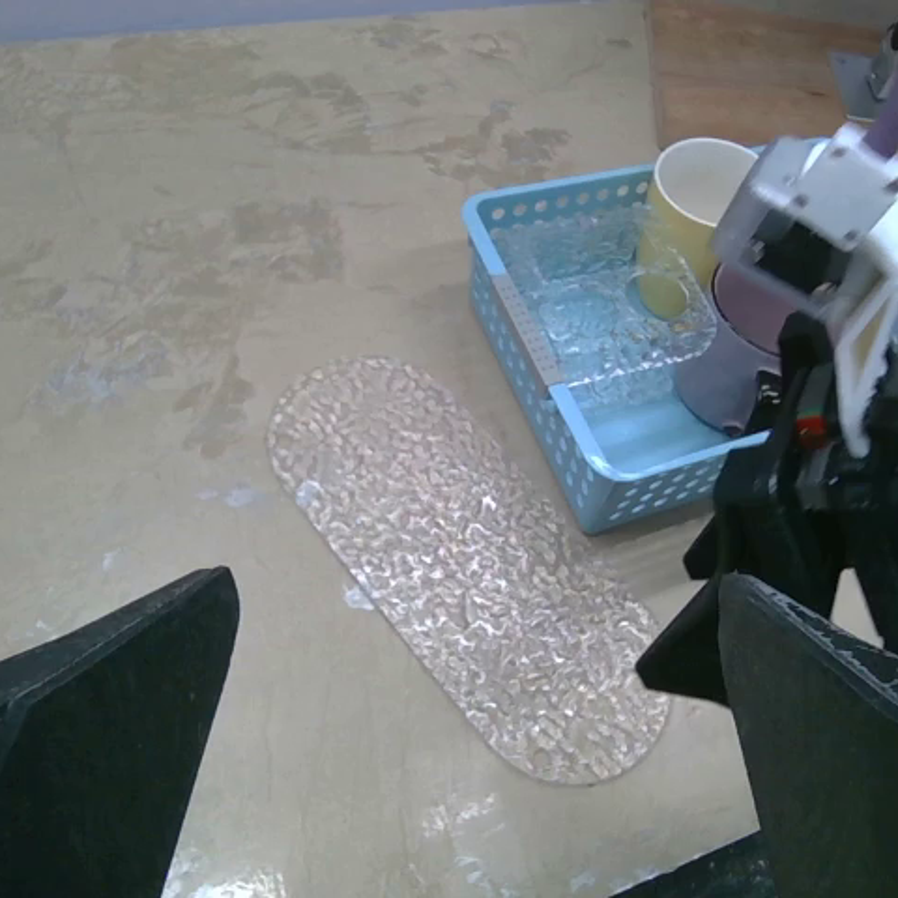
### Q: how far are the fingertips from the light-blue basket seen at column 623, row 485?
270 millimetres

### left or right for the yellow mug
Right

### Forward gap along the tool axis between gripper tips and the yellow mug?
404 millimetres

